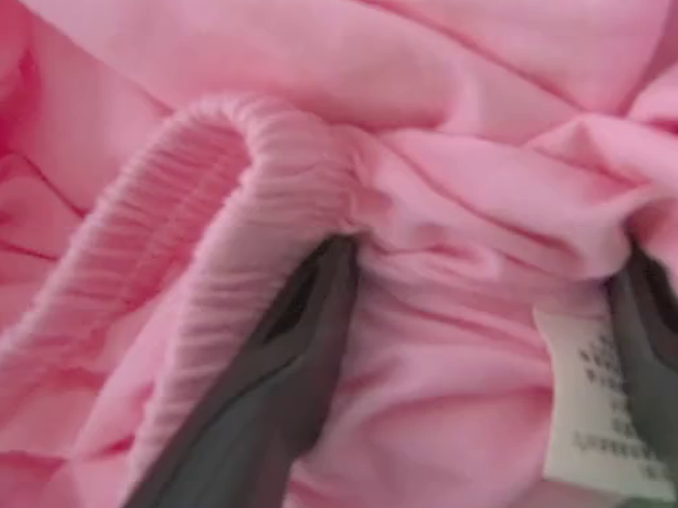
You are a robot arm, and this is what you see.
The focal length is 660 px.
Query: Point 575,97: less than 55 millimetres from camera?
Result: No
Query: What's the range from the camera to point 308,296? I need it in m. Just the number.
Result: 0.094
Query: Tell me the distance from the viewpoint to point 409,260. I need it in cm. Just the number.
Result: 9.3
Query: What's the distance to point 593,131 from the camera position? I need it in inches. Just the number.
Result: 3.1
